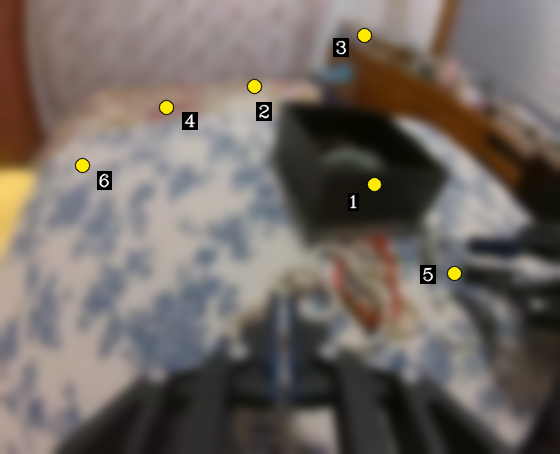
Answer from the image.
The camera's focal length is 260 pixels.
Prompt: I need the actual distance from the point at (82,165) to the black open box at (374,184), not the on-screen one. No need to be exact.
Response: 30 centimeters

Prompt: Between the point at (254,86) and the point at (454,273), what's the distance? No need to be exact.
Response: 133 centimeters

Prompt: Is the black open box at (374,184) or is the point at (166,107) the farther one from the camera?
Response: the point at (166,107)

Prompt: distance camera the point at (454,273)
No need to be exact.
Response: 19 centimeters

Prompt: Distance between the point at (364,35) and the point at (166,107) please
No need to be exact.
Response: 163 centimeters

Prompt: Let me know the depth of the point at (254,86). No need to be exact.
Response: 123 centimeters

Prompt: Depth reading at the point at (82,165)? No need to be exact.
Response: 23 centimeters

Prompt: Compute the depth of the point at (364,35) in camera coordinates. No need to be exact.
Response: 158 centimeters

